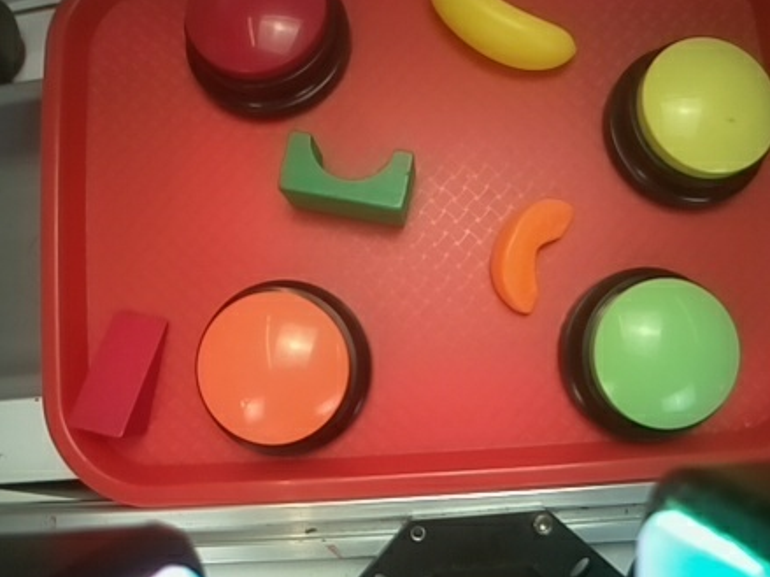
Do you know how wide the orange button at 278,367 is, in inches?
about 2.8 inches
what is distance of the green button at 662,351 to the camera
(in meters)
about 0.261 meters
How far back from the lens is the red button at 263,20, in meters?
about 0.271 meters
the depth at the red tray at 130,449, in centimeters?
about 29.2 centimeters
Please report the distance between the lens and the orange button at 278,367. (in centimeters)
about 26.3 centimeters
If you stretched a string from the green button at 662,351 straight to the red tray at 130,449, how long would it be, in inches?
about 10.5 inches
